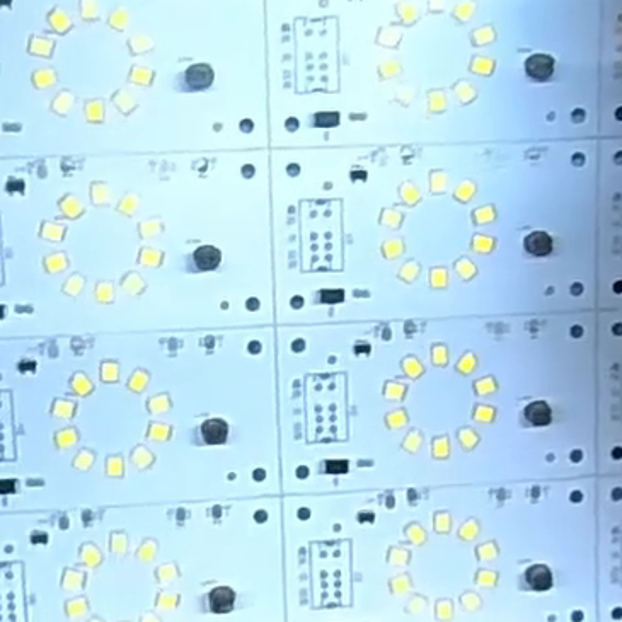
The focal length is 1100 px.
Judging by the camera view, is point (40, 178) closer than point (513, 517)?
Yes

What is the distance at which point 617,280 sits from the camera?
20.3cm

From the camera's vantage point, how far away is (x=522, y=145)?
197 mm

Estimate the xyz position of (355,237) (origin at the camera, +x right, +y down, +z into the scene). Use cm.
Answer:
(0.8, -1.3, 19.8)

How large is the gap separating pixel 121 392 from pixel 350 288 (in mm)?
45

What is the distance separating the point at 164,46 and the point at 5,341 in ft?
0.194

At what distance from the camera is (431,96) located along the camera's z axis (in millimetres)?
193

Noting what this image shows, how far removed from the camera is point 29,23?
18.4 centimetres

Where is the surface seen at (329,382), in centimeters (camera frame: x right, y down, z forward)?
(0.3, 1.3, 20.3)

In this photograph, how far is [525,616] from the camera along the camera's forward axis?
0.215 metres

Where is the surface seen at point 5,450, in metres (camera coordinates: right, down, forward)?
(-0.055, 0.025, 0.200)

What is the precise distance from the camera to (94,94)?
18.8 centimetres

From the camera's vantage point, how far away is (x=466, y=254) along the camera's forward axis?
20.0 centimetres

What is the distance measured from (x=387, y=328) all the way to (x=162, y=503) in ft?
0.172

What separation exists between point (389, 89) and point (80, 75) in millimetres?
54

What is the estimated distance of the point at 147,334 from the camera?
0.198 metres

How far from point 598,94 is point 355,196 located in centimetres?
4.8

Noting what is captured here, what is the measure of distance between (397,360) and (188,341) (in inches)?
1.52

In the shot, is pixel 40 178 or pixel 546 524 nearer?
pixel 40 178

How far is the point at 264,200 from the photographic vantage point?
195 millimetres
